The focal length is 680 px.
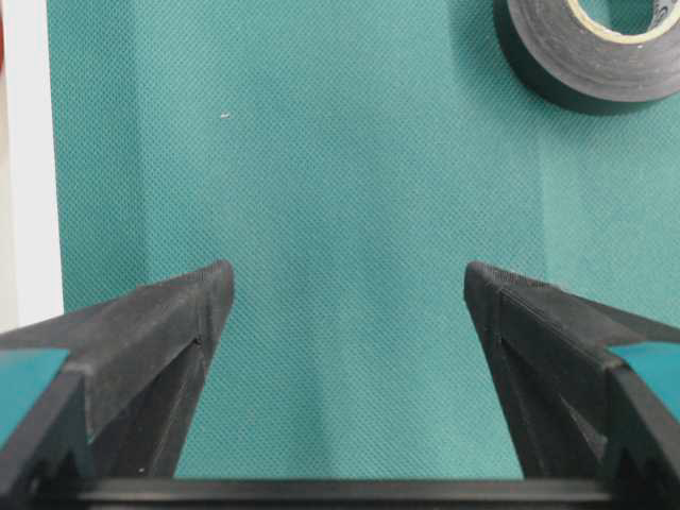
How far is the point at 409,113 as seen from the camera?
20.9 cm

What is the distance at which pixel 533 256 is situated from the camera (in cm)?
20.7

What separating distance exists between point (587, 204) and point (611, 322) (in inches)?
4.01

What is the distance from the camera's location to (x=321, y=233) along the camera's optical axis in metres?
0.208

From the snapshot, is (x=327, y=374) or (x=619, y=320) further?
(x=327, y=374)

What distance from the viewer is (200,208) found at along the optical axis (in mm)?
208

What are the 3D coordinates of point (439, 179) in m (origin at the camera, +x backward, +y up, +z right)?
(-0.208, 0.022, 0.034)

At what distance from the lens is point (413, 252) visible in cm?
20.7

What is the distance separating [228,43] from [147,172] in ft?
0.157

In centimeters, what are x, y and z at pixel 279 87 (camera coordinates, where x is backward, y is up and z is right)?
(-21.0, 5.0, -1.5)

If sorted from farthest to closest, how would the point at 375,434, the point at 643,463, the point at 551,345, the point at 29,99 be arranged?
the point at 375,434, the point at 29,99, the point at 551,345, the point at 643,463

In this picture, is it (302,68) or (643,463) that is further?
(302,68)

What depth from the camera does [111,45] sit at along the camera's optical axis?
21.1 centimetres

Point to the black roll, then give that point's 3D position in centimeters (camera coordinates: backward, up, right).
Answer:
(553, 63), at (-19.1, 5.3, 6.3)

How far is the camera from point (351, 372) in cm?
20.6

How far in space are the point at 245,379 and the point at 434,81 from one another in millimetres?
109

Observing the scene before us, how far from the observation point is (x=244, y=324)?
207 mm

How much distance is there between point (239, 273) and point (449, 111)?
3.23 inches
